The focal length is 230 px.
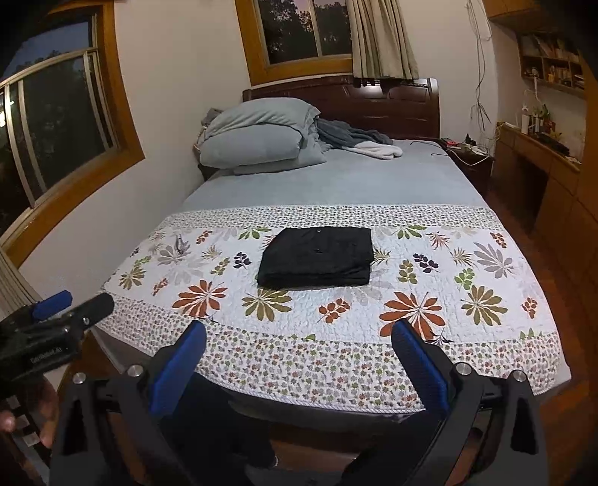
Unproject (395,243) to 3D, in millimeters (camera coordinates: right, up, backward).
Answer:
(323, 1, -731)

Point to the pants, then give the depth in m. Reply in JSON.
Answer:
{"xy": [317, 258], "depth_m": 0.646}

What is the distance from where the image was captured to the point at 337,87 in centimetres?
169.8

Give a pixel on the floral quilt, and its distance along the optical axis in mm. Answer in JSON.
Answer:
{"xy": [431, 269], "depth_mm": 600}

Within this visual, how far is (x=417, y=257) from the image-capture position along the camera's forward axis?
65.4cm

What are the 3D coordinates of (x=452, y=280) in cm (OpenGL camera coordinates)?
(43.6, -10.1, -54.4)

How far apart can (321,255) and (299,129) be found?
957mm

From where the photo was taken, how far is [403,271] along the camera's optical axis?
0.620m

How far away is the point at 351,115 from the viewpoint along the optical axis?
1783mm

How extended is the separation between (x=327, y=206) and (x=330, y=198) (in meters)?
0.069

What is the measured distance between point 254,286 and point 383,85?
1.967 metres

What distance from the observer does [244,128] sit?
131.8 centimetres

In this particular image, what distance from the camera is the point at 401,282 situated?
0.593 m

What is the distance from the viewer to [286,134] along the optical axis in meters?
1.273

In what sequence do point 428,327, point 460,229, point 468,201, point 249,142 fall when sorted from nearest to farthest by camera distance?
1. point 428,327
2. point 460,229
3. point 468,201
4. point 249,142

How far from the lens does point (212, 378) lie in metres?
0.457

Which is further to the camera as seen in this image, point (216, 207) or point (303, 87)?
point (303, 87)

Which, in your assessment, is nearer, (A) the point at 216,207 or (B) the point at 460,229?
(B) the point at 460,229

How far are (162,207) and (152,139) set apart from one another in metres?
0.614
